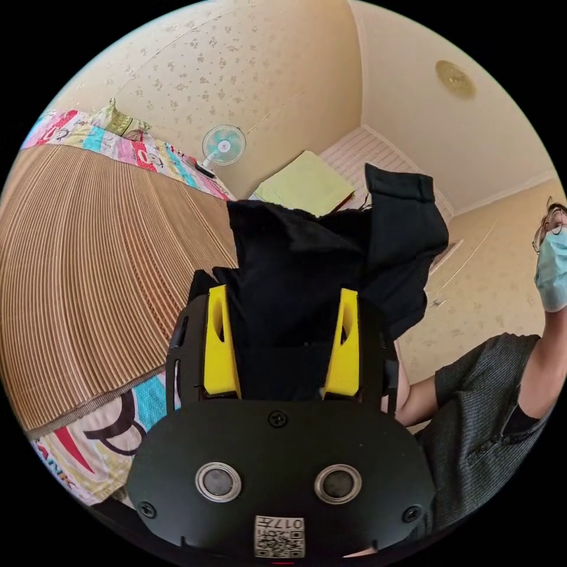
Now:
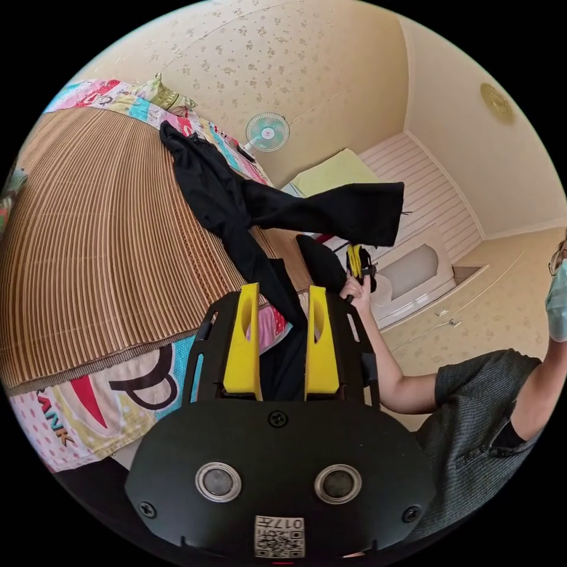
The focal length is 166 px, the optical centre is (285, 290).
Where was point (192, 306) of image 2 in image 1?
[148, 346]
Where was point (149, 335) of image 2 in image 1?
[109, 384]
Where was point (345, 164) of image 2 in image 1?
[306, 166]
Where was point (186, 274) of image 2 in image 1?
[140, 312]
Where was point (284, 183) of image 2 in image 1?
[248, 195]
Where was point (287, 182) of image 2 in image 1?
[251, 193]
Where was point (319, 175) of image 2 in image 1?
[282, 181]
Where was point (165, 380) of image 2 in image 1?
[132, 427]
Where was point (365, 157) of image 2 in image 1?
[326, 157]
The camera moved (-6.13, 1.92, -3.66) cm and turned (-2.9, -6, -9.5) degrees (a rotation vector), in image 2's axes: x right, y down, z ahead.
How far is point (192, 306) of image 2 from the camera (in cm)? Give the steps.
In image 1: (148, 346)
Lens distortion: too large to triangulate
Depth by eye ≈ 33.0 cm
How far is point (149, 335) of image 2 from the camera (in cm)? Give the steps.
In image 1: (109, 384)
Lens distortion: too large to triangulate
Depth by eye ≈ 22.1 cm
